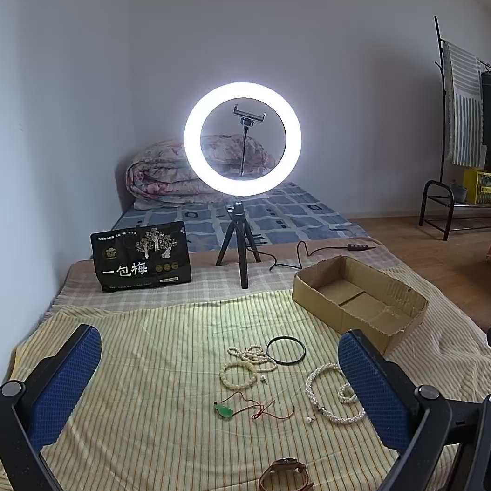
**Question:** To drag the cardboard box at (349,295) toward the centre of the photo, which way should it be pulled, left or right?
**Answer:** Left

**Question:** Does dragging the cardboard box at (349,295) rightward take it away from the middle of the image?
**Answer:** Yes

